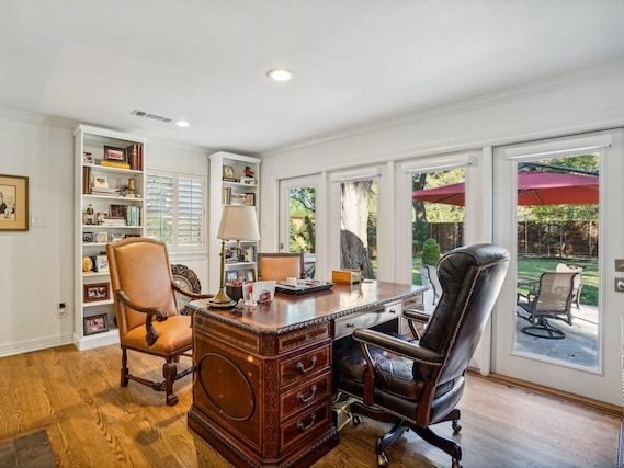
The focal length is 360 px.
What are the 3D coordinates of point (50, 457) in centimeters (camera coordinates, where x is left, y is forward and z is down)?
(143, 193, 123)

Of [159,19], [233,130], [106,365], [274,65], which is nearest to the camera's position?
[159,19]

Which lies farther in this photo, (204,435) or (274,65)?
(274,65)

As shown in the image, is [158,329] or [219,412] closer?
[219,412]

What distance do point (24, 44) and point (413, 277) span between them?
141 inches

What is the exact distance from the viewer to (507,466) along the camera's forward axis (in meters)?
1.90

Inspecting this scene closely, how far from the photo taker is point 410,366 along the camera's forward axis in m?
1.97

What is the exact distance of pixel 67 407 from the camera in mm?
2464

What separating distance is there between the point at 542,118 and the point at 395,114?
125 centimetres

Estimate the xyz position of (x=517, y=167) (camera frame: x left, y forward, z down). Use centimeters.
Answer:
(-170, 298, -56)

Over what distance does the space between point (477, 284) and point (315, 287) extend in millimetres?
1202

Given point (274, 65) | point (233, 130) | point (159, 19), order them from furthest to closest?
point (233, 130), point (274, 65), point (159, 19)

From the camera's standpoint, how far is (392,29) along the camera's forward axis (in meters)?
2.06

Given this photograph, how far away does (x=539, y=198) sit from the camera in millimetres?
2904

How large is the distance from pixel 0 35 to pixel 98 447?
2505mm

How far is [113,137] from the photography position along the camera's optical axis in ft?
12.8

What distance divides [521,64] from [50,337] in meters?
4.95

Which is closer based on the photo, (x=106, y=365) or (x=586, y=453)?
(x=586, y=453)

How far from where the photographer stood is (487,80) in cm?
275

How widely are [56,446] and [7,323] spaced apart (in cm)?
216

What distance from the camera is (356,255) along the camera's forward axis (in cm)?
418

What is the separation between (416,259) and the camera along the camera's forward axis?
364cm

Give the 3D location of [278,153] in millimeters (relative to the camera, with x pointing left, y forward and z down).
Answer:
(484, 5009, -1131)
